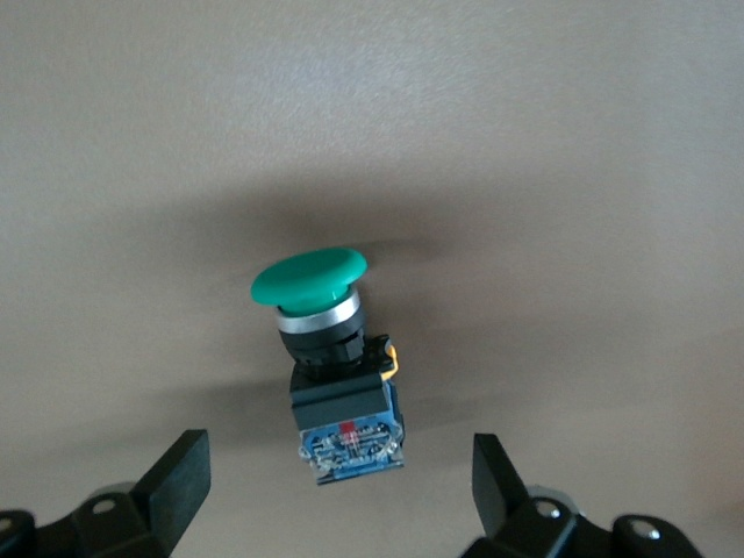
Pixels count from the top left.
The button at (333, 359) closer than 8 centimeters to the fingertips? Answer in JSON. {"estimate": true}
